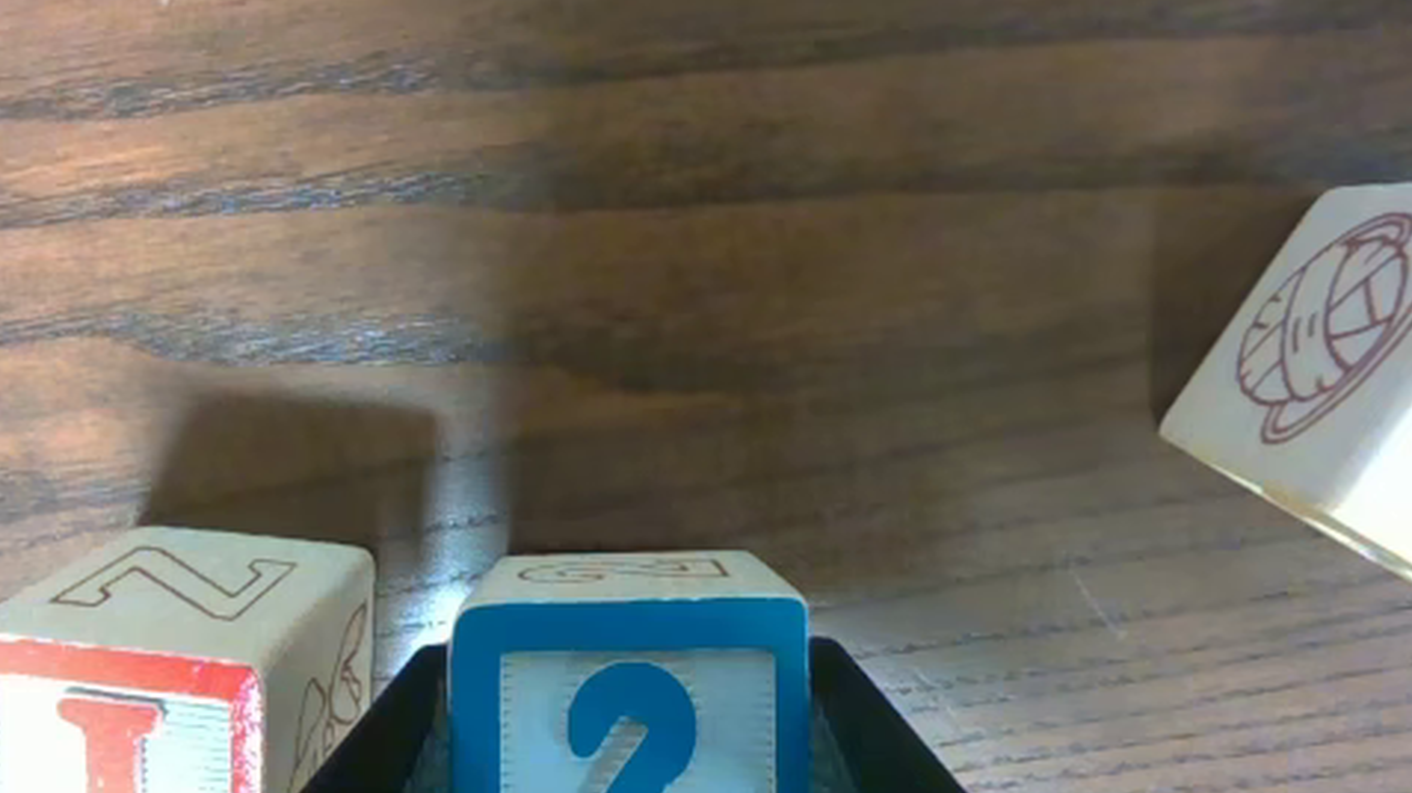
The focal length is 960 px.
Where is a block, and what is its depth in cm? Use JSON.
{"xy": [629, 658], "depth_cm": 7.9}
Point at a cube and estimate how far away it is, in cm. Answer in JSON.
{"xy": [1372, 400], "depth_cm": 7.5}
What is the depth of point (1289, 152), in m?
0.098
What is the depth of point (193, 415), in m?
0.112
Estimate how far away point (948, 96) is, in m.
0.100
